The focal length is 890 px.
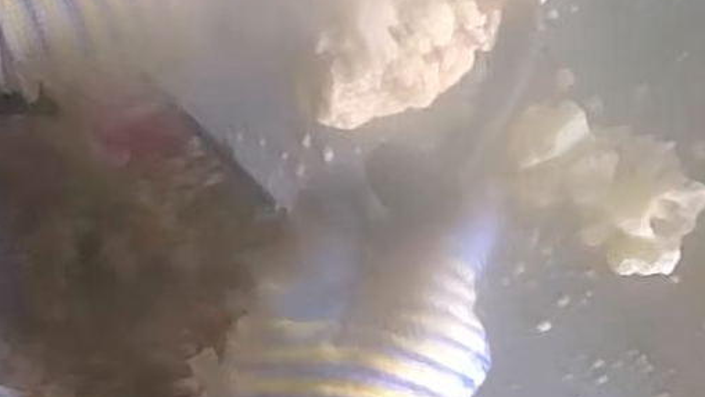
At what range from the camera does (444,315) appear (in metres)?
0.23

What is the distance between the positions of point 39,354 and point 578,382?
378mm

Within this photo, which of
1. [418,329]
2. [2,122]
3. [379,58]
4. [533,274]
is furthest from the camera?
[2,122]

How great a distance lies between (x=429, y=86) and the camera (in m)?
0.32

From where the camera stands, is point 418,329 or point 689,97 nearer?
point 418,329

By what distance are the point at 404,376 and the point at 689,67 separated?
0.21 meters

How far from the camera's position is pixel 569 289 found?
1.119 feet

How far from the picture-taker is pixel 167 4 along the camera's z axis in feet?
0.93

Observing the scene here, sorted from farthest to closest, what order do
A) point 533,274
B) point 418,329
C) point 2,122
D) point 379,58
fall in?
point 2,122 → point 533,274 → point 379,58 → point 418,329

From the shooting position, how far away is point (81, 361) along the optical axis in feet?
1.88

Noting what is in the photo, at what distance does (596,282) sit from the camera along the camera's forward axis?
1.120ft

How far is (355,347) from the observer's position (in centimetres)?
22.3

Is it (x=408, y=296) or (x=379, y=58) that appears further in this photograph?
(x=379, y=58)

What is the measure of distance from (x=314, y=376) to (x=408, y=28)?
0.13 meters

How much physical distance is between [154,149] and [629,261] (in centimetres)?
40.0

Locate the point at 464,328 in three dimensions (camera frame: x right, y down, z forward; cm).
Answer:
(2.9, 3.4, 23.3)

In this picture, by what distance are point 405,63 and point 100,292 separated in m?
0.35

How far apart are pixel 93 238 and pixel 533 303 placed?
0.36 metres

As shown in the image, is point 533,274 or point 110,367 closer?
point 533,274

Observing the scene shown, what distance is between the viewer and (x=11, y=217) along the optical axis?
0.60 metres

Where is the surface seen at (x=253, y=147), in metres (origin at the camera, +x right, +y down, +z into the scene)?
(-0.039, -0.020, 0.349)

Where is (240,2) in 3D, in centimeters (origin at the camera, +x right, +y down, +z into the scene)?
(-3.7, -6.4, 29.2)

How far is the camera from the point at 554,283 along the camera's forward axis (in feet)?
1.12
